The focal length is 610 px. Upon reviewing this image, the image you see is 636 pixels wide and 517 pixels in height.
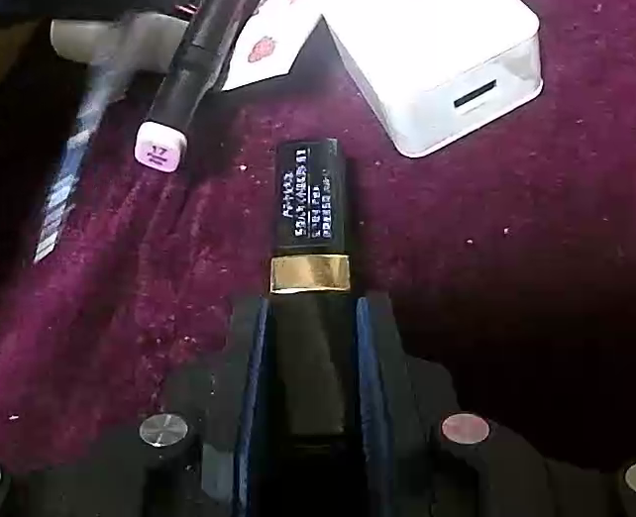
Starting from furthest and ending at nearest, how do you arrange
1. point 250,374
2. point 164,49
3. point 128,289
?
point 164,49, point 128,289, point 250,374

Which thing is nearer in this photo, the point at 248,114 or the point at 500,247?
the point at 500,247

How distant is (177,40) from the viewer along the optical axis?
18.0 cm

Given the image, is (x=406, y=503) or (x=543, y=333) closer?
(x=406, y=503)

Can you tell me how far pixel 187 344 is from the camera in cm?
14.7

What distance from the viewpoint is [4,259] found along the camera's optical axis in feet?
0.596

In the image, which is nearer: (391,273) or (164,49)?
(391,273)

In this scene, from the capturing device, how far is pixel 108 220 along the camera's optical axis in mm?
175

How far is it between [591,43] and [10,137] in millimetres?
208

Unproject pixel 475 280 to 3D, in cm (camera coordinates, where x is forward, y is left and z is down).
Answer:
(13.3, -3.5, 0.6)

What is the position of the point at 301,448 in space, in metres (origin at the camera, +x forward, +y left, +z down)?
(0.111, 0.003, 0.036)

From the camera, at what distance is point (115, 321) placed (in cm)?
15.7

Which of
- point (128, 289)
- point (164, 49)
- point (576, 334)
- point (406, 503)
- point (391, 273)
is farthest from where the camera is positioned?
point (164, 49)

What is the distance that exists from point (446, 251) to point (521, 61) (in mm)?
49

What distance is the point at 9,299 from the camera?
17.3cm

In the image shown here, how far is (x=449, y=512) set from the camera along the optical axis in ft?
0.240

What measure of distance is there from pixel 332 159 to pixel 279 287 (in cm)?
3.7

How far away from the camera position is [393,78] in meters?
0.138

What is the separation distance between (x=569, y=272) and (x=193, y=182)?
0.105 meters

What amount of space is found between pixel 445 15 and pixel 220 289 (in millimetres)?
89

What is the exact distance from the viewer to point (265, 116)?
0.175 metres

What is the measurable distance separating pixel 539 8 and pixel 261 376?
0.136m

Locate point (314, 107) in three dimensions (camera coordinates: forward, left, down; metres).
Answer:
(0.171, 0.001, -0.043)
